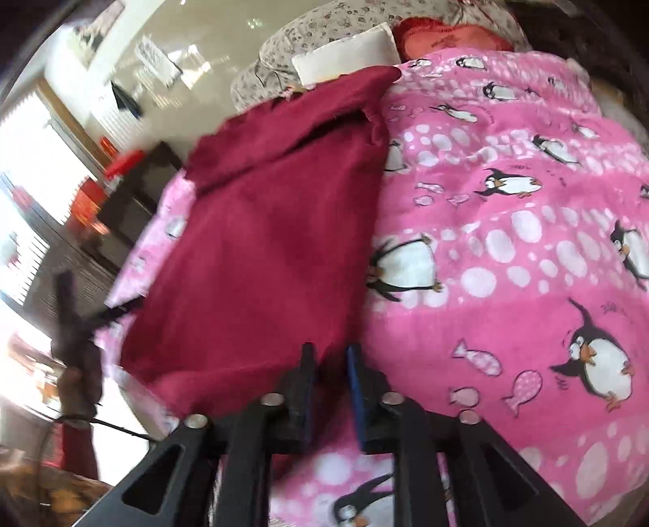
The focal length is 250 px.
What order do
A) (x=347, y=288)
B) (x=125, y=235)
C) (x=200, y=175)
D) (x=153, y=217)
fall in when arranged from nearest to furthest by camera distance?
(x=347, y=288)
(x=200, y=175)
(x=125, y=235)
(x=153, y=217)

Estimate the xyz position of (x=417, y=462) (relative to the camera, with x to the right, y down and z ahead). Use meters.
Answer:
(0.024, 0.046, 0.051)

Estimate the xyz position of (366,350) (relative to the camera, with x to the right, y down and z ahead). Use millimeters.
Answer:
(21, 33, 129)

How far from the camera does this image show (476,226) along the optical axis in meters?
0.132

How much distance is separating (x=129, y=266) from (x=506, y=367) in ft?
1.955

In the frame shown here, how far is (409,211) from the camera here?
16.7cm

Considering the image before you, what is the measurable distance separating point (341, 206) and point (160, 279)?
0.262 meters

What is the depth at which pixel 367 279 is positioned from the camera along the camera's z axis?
15.4cm

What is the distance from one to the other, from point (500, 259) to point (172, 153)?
221.8 cm

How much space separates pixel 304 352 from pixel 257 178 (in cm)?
26.3

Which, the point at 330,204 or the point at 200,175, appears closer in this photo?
the point at 330,204

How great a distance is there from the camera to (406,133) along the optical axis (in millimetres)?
206

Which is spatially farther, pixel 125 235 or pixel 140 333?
pixel 125 235

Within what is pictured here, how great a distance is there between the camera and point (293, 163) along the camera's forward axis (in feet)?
0.871

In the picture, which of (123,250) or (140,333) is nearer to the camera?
(140,333)

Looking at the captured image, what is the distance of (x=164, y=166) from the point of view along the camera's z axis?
4.879ft

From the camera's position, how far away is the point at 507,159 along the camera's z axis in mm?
153

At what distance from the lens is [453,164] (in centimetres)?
17.3

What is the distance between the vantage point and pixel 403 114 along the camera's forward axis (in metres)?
0.214

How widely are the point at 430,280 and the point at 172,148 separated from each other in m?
2.173

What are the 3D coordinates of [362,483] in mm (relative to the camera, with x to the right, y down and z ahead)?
(16, 87, 86)

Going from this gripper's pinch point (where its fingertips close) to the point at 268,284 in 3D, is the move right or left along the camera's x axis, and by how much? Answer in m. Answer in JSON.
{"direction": "left", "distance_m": 0.045}

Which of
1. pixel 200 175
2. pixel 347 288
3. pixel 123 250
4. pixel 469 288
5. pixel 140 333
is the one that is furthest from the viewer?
pixel 123 250

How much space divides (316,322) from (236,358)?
7.2 centimetres

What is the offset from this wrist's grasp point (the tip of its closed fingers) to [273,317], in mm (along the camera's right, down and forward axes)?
(-37, -16, 43)

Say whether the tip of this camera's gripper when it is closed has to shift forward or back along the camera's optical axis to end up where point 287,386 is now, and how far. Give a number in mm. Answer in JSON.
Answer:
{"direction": "back", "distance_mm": 40}

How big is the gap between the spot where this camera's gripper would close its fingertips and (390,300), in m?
0.046
